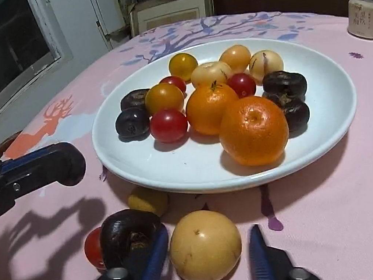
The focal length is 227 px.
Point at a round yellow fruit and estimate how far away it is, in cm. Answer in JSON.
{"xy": [204, 246], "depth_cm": 10.4}
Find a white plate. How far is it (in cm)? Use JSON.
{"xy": [325, 143], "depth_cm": 12.1}
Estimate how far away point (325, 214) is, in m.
0.134
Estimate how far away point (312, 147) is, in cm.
14.6
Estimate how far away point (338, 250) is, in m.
0.116
